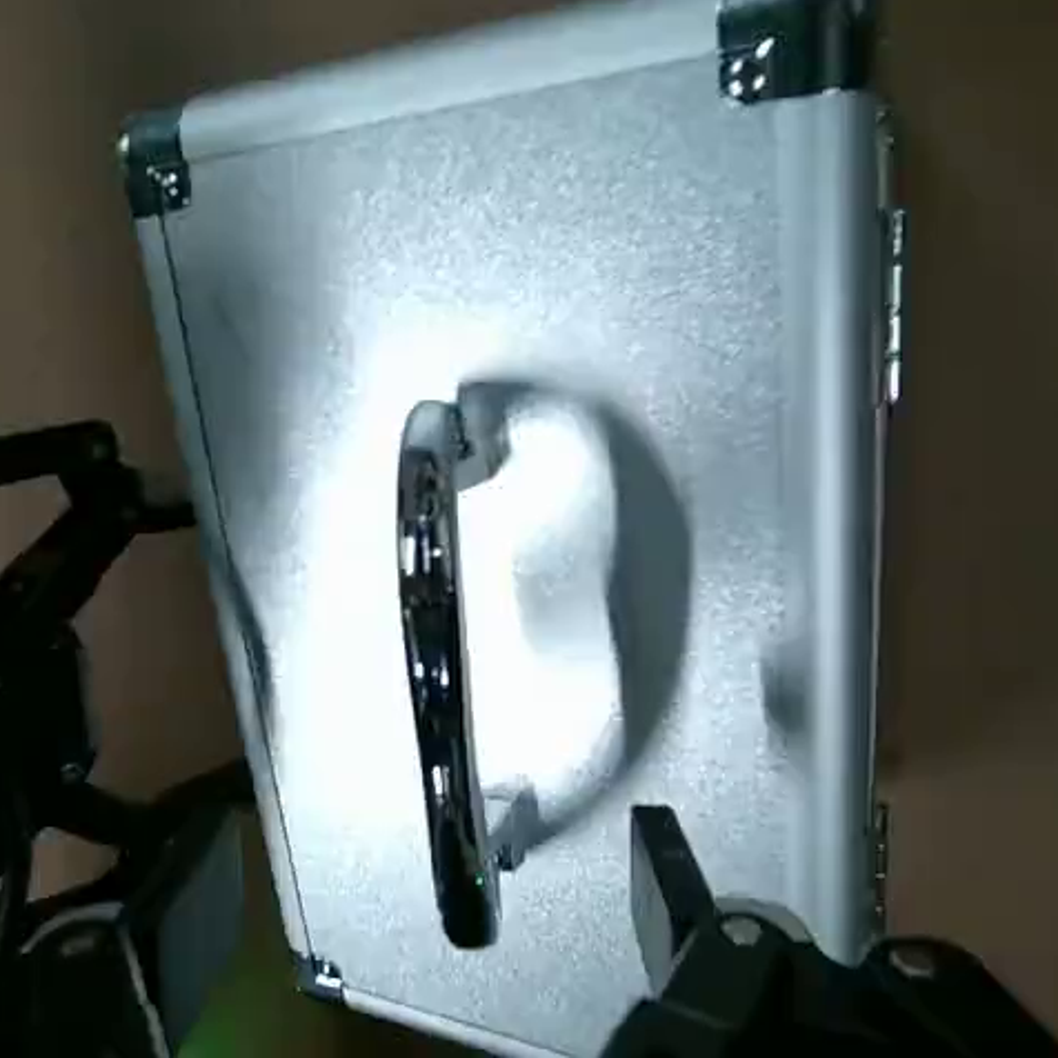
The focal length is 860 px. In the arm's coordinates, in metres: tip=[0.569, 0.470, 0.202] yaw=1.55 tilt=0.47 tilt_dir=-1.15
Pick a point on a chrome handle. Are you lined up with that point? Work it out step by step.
Chrome handle: pixel (436, 683)
Going straight down, the gripper lands at: (444, 824)
Gap right in the picture: about -0.001 m
Gap up in the picture: about 0.029 m
Picture right, in the arm's axes = (cos(yaw), sin(yaw)) = (cos(1.55), sin(1.55)) = (0.021, 1.000)
Picture up, in the arm's axes = (-sin(yaw), cos(yaw)) = (-1.000, 0.021)
Move = gap right * picture right + gap up * picture up = -0.001 * (0.021, 1.000) + 0.029 * (-1.000, 0.021) = (-0.029, 0.000) m
Target = tip + move = (0.569, 0.470) + (-0.029, 0.000) = (0.540, 0.470) m
Length of the move = sqrt((-0.029)^2 + 0.000^2) = 0.029 m
Lined up (within 0.02 m)? 0.029 >= 0.02, so no
